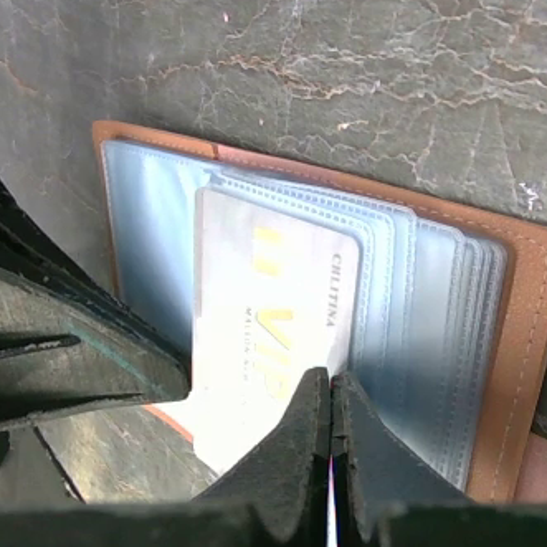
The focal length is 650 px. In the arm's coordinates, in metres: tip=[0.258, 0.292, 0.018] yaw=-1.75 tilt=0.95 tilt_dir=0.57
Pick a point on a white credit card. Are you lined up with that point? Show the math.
White credit card: at (260, 321)
Where the gripper would land, going straight down: (369, 369)
Gap right in the picture ≈ -0.026 m
Gap up in the picture ≈ 0.009 m
Picture right, in the arm's axes = (cos(yaw), sin(yaw)) = (cos(-1.75), sin(-1.75)) = (-0.178, -0.984)
Picture up, in the arm's axes = (-sin(yaw), cos(yaw)) = (0.984, -0.178)
Move = gap right × picture right + gap up × picture up = -0.026 × (-0.178, -0.984) + 0.009 × (0.984, -0.178) = (0.013, 0.024) m
Target = tip + move = (0.258, 0.292) + (0.013, 0.024) = (0.271, 0.316) m
Distance to move = √(0.013² + 0.024²) = 0.027 m
Lined up (within 0.02 m)? 0.027 ≥ 0.02, so no
